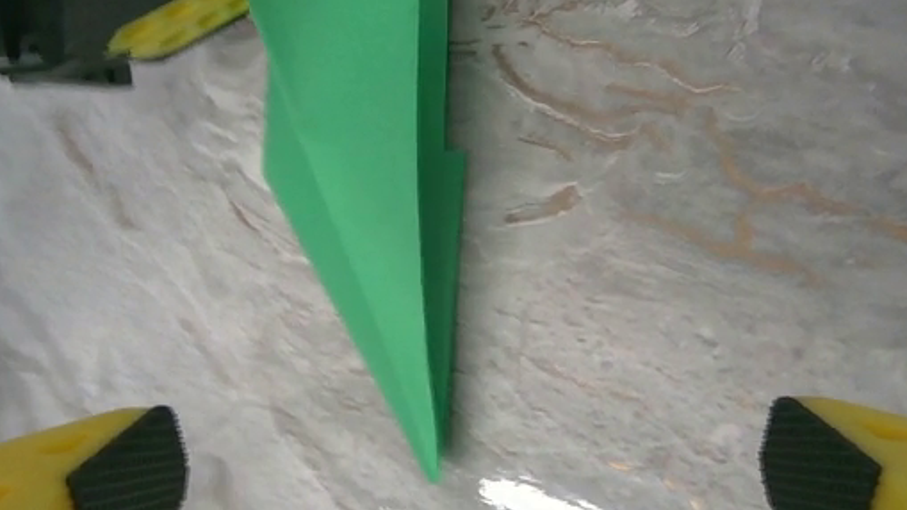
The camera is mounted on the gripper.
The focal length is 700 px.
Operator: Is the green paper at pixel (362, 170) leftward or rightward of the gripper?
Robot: left
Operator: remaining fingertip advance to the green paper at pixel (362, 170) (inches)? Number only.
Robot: 4.2
